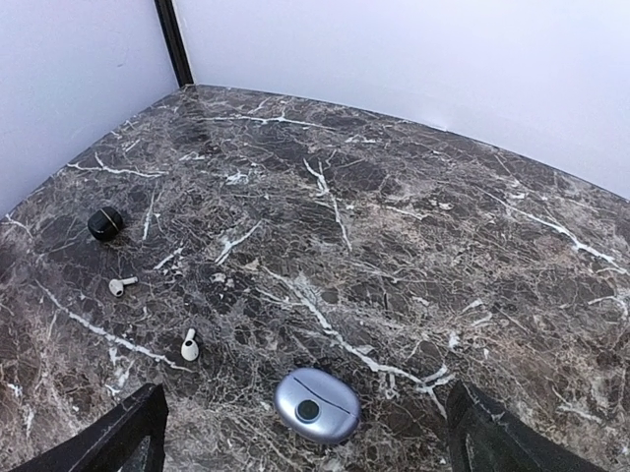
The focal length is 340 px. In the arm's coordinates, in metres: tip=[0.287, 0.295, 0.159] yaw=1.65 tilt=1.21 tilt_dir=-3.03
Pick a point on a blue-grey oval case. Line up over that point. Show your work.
Blue-grey oval case: pixel (316, 406)
Spot straight below the gripper: (325, 459)
Error right in the picture ≈ -0.003 m
Error up in the picture ≈ 0.033 m
Picture right, in the arm's axes = (cos(yaw), sin(yaw)) = (cos(1.65), sin(1.65)) = (-0.079, 0.997)
Picture up, in the arm's axes = (-sin(yaw), cos(yaw)) = (-0.997, -0.079)
Move = error right × picture right + error up × picture up = -0.003 × (-0.079, 0.997) + 0.033 × (-0.997, -0.079) = (-0.033, -0.006) m
New position = tip + move = (0.287, 0.295) + (-0.033, -0.006) = (0.254, 0.289) m
Distance to move = √((-0.033)² + (-0.006)²) = 0.034 m
Already lined up (within 0.02 m)? 0.034 ≥ 0.02, so no
